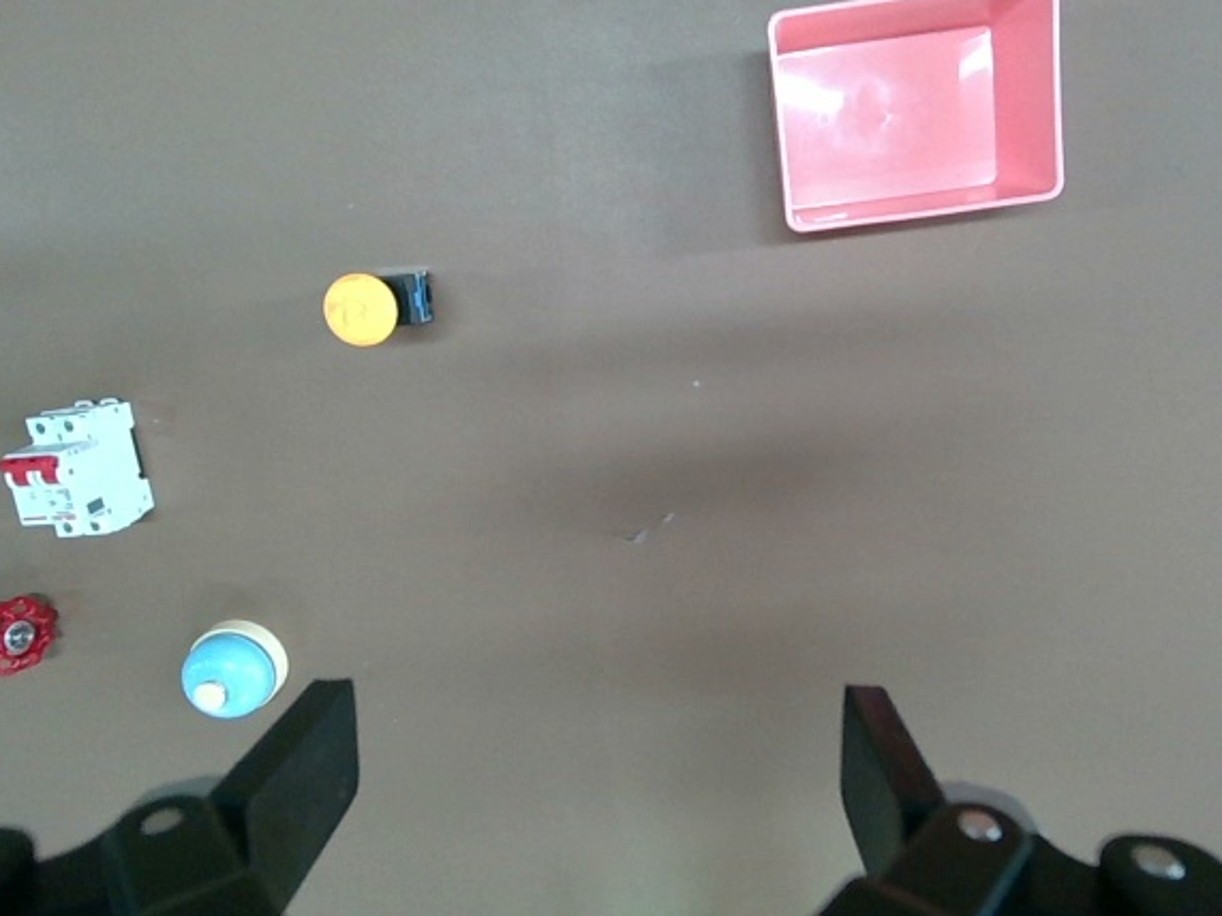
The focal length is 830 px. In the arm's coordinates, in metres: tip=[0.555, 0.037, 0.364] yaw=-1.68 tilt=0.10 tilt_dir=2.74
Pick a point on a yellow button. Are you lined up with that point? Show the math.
Yellow button: at (360, 315)
Where the gripper would land: (655, 378)
Error right in the image ≈ -0.154 m
Error up in the image ≈ 0.050 m
Image right, in the arm's axes = (cos(yaw), sin(yaw)) = (cos(-1.68), sin(-1.68)) = (-0.109, -0.994)
Image up, in the arm's axes = (-sin(yaw), cos(yaw)) = (0.994, -0.109)
Move = error right × image right + error up × image up = -0.154 × (-0.109, -0.994) + 0.050 × (0.994, -0.109) = (0.066, 0.148) m
Target = tip + move = (0.555, 0.037) + (0.066, 0.148) = (0.621, 0.185) m
Length of the move = √(0.066² + 0.148²) = 0.162 m
Lined up (within 0.02 m)? 0.162 ≥ 0.02, so no
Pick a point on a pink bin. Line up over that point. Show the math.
Pink bin: at (917, 97)
Where the gripper would land: (655, 378)
Error right in the image ≈ 0.156 m
Error up in the image ≈ 0.168 m
Image right, in the arm's axes = (cos(yaw), sin(yaw)) = (cos(-1.68), sin(-1.68)) = (-0.109, -0.994)
Image up, in the arm's axes = (-sin(yaw), cos(yaw)) = (0.994, -0.109)
Move = error right × image right + error up × image up = 0.156 × (-0.109, -0.994) + 0.168 × (0.994, -0.109) = (0.150, -0.173) m
Target = tip + move = (0.555, 0.037) + (0.150, -0.173) = (0.705, -0.136) m
Length of the move = √(0.150² + (-0.173)²) = 0.229 m
Lined up to begin with (within 0.02 m)? 0.229 ≥ 0.02, so no
